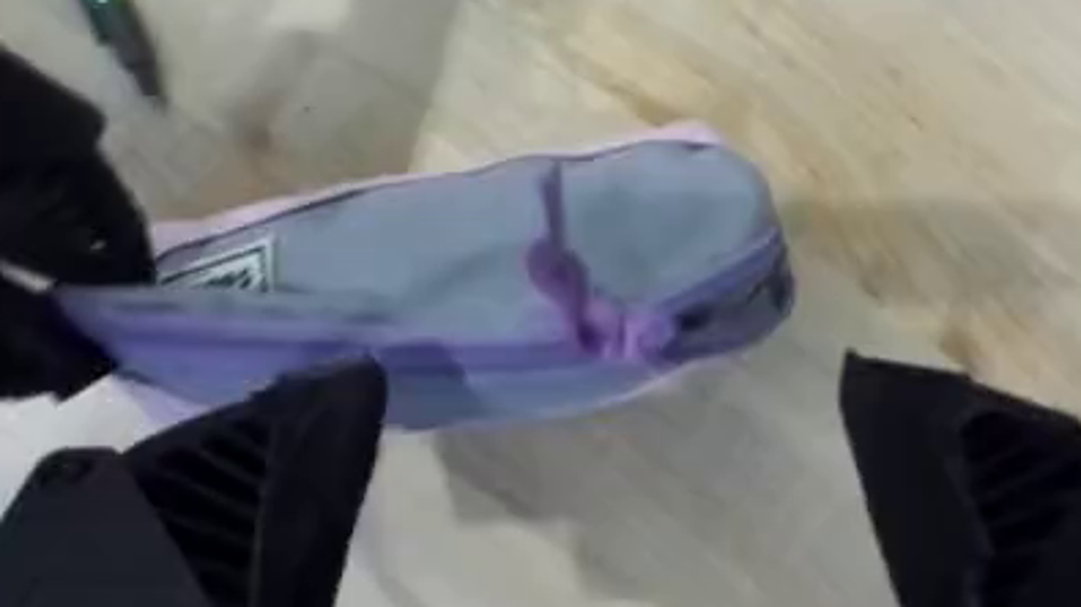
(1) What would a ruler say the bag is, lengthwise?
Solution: About 17.6cm.
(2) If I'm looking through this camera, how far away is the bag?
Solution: I'd say 25.0cm.
